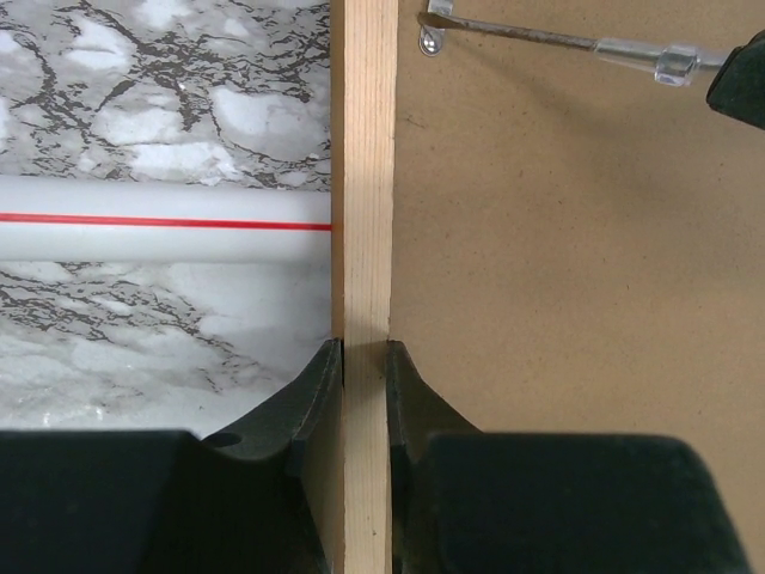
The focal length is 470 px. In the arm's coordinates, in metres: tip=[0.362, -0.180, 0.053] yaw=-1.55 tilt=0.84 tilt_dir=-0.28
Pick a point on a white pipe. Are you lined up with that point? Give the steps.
White pipe: pixel (54, 220)
Going straight down, the gripper lands at: (365, 352)
Gap right in the image ~ -0.087 m
Gap up in the image ~ 0.041 m
Image right, in the arm's axes = (cos(yaw), sin(yaw)) = (cos(-1.55), sin(-1.55)) = (0.021, -1.000)
Image up, in the arm's axes = (-sin(yaw), cos(yaw)) = (1.000, 0.021)
Move = gap right * image right + gap up * image up = -0.087 * (0.021, -1.000) + 0.041 * (1.000, 0.021) = (0.039, 0.088) m
Goal = tip + move = (0.362, -0.180) + (0.039, 0.088) = (0.401, -0.092) m
Distance to move = sqrt(0.039**2 + 0.088**2) = 0.096 m
Lined up (within 0.02 m)? 0.096 >= 0.02, so no
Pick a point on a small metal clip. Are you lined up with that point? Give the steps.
Small metal clip: pixel (432, 36)
Going straight down, the gripper lands at: (365, 352)
Gap right in the image ~ 0.020 m
Gap up in the image ~ 0.097 m
Image right, in the arm's axes = (cos(yaw), sin(yaw)) = (cos(-1.55), sin(-1.55)) = (0.021, -1.000)
Image up, in the arm's axes = (-sin(yaw), cos(yaw)) = (1.000, 0.021)
Move = gap right * image right + gap up * image up = 0.020 * (0.021, -1.000) + 0.097 * (1.000, 0.021) = (0.097, -0.018) m
Goal = tip + move = (0.362, -0.180) + (0.097, -0.018) = (0.459, -0.198) m
Distance to move = sqrt(0.097**2 + (-0.018)**2) = 0.099 m
Lined up (within 0.02 m)? 0.099 >= 0.02, so no
